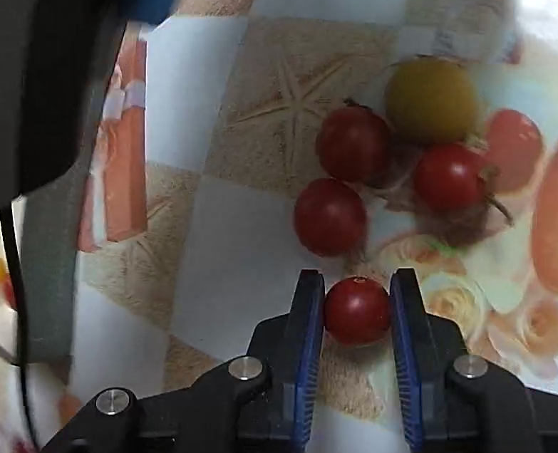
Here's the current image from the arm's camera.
The Euclidean distance from the surface at (555, 102) to the surface at (553, 342) measures 0.07 metres.
Measured from the camera, the closer of the surface at (99, 179) and the surface at (120, 402) is the surface at (120, 402).
Of the surface at (553, 342) and the surface at (303, 39), the one farther from the camera is the surface at (303, 39).
The surface at (322, 181) has a depth from the camera of 0.13 metres.
The scene depth at the surface at (555, 102) is 0.11 metres.
The direct distance between the surface at (440, 320) and the surface at (303, 39) works out to 0.11 metres.
The distance from the surface at (120, 402) to the surface at (99, 179) is 0.15 metres.
